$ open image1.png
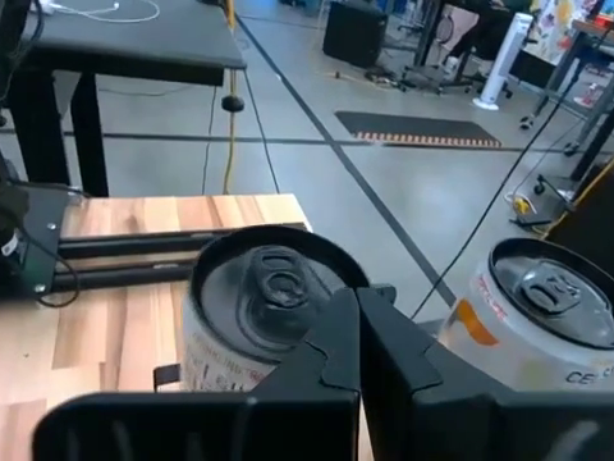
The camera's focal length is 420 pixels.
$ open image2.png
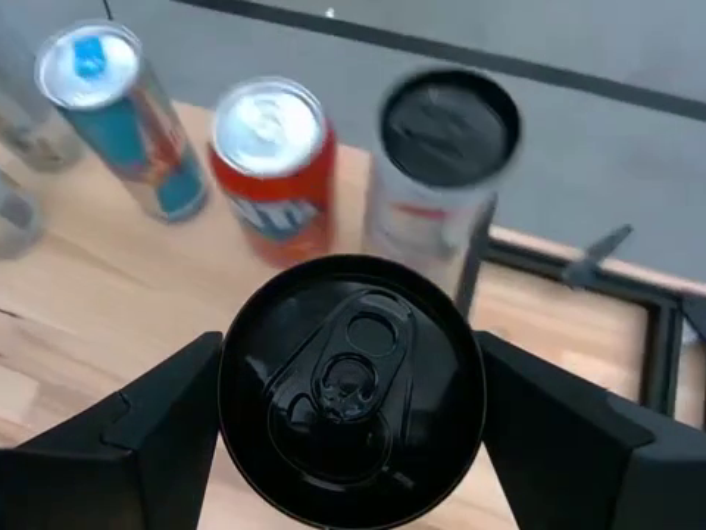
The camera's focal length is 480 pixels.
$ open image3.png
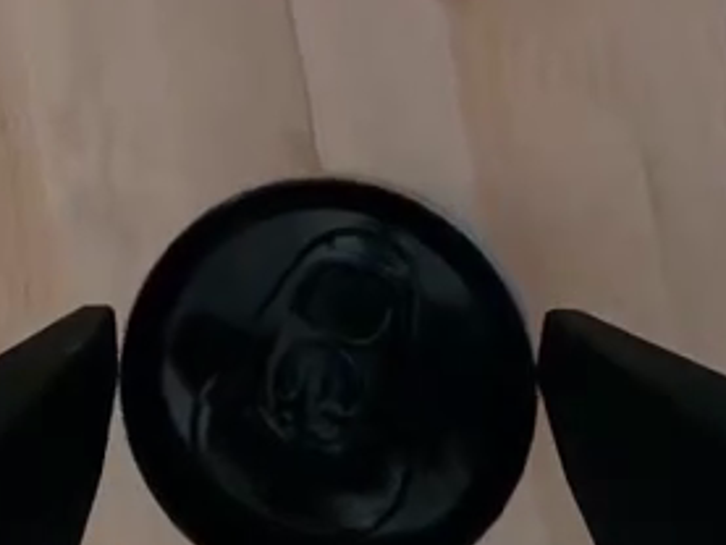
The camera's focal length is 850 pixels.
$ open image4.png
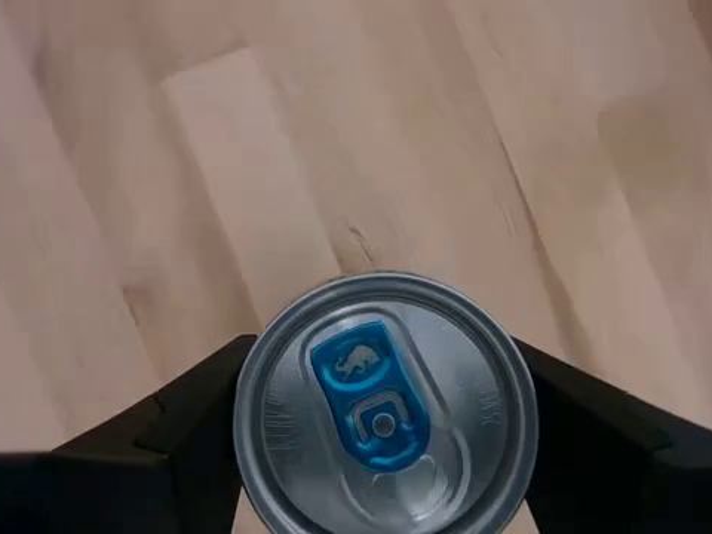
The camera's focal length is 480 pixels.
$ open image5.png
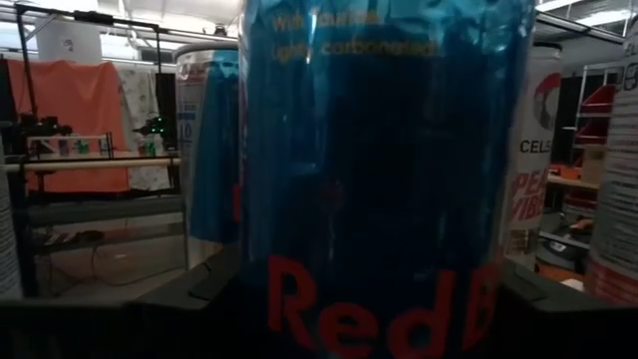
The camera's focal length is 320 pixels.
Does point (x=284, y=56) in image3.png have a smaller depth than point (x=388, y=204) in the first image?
Yes.
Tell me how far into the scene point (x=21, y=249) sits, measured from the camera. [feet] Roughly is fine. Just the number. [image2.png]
1
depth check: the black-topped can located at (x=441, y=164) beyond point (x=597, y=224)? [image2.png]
No.
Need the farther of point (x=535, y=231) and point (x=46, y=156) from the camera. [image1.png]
point (x=535, y=231)
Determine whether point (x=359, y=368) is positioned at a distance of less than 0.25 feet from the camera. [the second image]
No.
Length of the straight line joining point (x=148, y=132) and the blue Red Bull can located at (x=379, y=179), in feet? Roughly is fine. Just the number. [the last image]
9
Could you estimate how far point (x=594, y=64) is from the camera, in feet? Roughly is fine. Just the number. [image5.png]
12
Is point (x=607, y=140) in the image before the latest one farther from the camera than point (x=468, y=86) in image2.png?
Yes.
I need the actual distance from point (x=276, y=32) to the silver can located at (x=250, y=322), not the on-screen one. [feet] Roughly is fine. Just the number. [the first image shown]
18
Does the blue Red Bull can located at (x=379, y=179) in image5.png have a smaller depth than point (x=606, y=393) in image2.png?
Yes.
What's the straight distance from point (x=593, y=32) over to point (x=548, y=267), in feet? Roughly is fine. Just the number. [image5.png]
11
